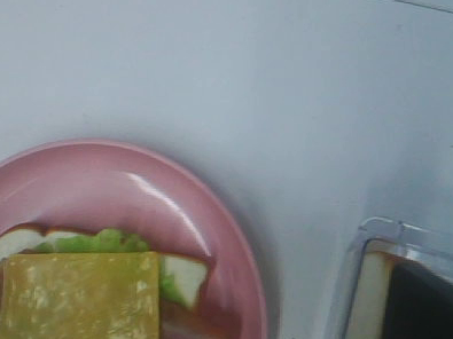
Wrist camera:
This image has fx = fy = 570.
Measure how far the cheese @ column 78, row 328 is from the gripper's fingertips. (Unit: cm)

20.4 centimeters

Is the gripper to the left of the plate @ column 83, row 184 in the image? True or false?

false

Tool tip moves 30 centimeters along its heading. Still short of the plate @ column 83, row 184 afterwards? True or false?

false

